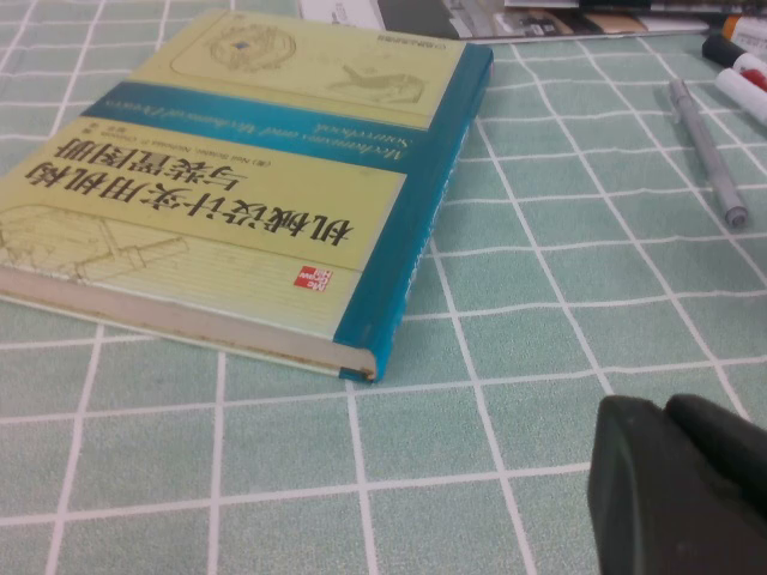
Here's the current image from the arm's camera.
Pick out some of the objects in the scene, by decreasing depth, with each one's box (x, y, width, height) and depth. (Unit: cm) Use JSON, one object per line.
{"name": "magazine", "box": [301, 0, 424, 42], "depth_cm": 53.2}
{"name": "white marker", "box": [702, 35, 65, 44], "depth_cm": 49.3}
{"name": "white marker", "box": [715, 68, 52, 58], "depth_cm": 44.3}
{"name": "gray pen", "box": [669, 79, 79, 149], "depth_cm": 36.7}
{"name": "yellow and blue book", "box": [0, 11, 493, 370], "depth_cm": 33.6}

